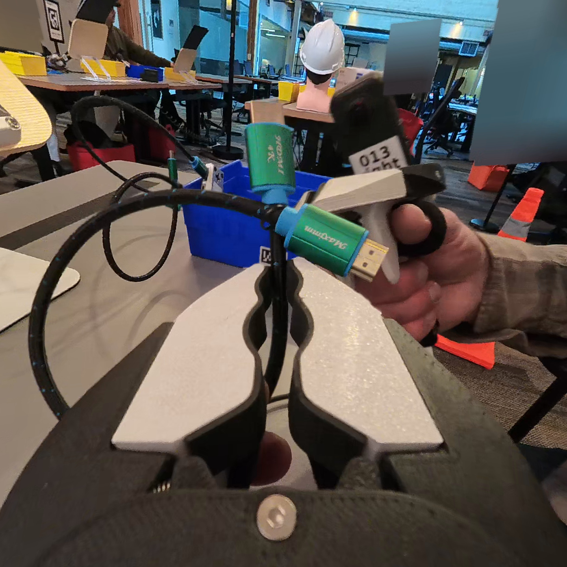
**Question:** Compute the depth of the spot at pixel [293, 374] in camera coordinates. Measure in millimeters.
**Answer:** about 76 millimeters

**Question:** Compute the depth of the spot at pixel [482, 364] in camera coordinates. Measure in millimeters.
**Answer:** about 1379 millimeters

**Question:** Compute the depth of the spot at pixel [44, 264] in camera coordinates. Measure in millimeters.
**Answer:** about 427 millimeters

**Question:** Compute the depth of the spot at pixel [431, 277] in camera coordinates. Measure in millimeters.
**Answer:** about 251 millimeters

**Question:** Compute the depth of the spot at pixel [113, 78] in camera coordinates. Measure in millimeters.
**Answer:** about 2539 millimeters

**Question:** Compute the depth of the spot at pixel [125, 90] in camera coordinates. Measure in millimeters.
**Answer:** about 2496 millimeters

